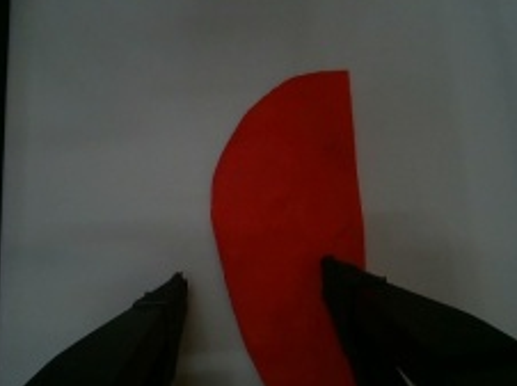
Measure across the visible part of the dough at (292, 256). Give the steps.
Actual size ≈ 5.9 cm
Opposite edges: (222, 263), (363, 250)
Apparent size = √((363 − 222)² + (263 − 250)²) = 142 px
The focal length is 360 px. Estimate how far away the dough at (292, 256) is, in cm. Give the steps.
Depth = focal length × actual size / apparent size = 360 × 5.9 / 142 = 15.0 cm
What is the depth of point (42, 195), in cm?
15.4
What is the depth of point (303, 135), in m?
0.155
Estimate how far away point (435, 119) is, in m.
0.162
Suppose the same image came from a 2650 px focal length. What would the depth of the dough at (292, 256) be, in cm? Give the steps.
Depth = focal length × actual size / apparent size = 2650 × 5.9 / 142 = 110.1 cm
